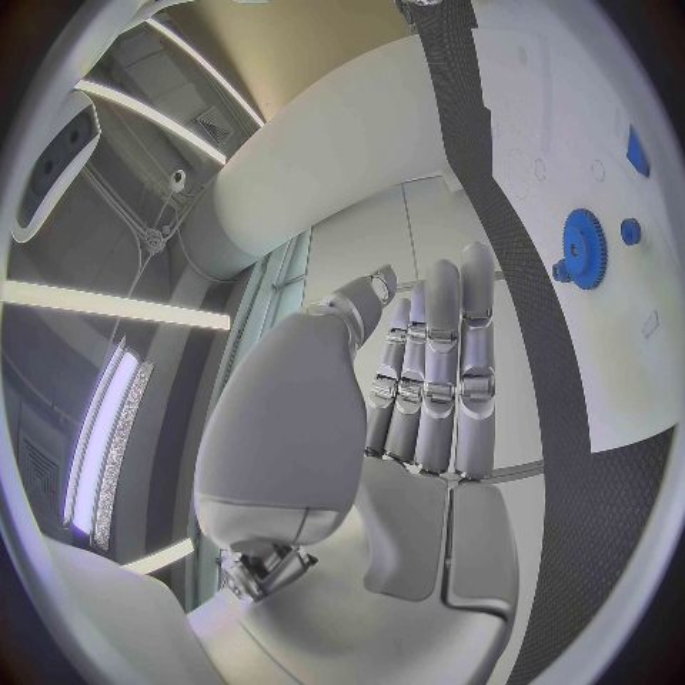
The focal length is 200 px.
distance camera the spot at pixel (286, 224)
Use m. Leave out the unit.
1.4
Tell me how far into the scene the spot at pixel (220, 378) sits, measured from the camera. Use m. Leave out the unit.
1.2
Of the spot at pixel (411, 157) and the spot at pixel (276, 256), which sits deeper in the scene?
spot at pixel (276, 256)
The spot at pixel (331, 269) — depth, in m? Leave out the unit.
1.4
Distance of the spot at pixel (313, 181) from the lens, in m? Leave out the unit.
1.1
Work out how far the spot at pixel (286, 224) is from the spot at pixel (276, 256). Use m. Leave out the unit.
0.8
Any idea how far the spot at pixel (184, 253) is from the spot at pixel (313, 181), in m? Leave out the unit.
1.3
